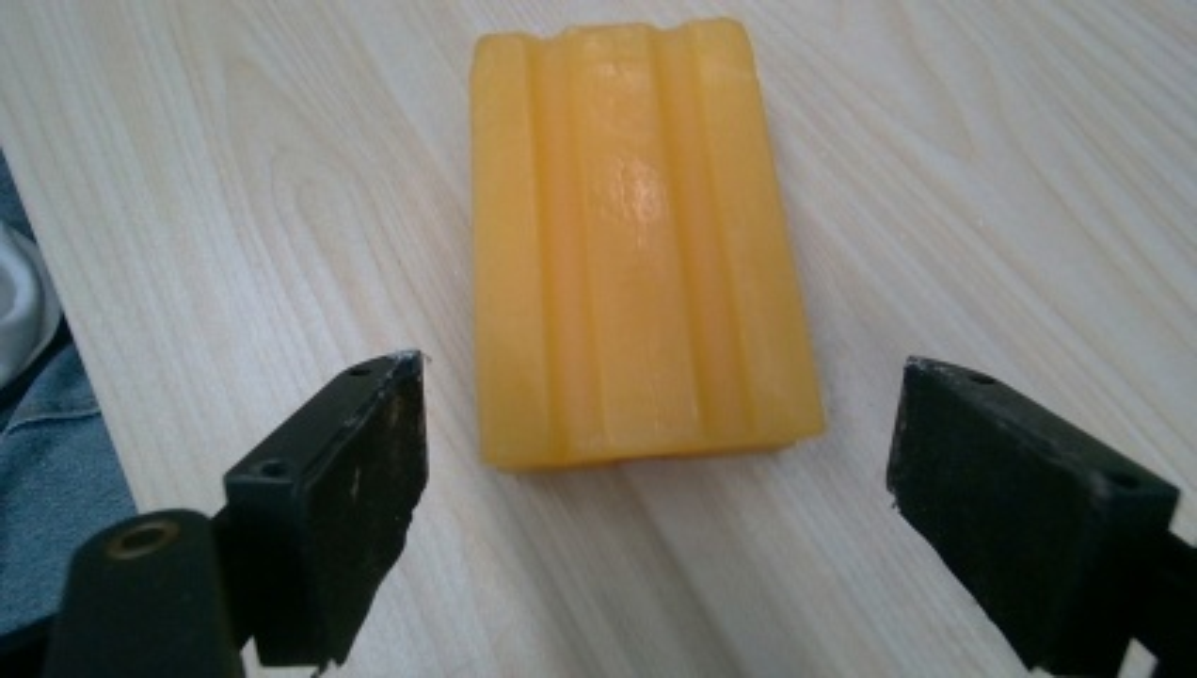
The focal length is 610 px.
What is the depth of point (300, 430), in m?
0.072
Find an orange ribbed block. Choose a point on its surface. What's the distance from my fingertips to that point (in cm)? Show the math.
Where the fingertips would meet: at (645, 385), depth ≈ 11.2 cm
Orange ribbed block: at (645, 360), depth ≈ 12.9 cm
Ahead = object depth − fingertip depth = 12.9 − 11.2 = 1.7 cm
Right of the fingertips ≈ 0.1 cm
Down from the fingertips ≈ -0.4 cm
Straight-line distance = √(ahead² + right² + down²) = √(1.7² + 0.1² + (-0.4)²) = 1.7 cm
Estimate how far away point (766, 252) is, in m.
0.134
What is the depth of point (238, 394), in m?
0.160
